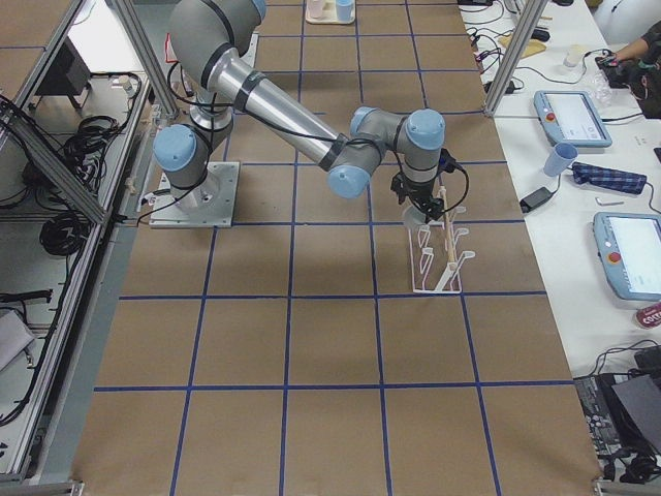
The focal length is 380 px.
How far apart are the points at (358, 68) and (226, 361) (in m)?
1.220
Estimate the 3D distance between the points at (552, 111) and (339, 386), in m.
1.310
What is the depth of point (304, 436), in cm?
89.0
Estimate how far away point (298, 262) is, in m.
1.113
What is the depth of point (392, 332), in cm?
101.0
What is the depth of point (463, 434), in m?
0.889
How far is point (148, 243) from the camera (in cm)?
114.6
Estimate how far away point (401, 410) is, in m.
0.916
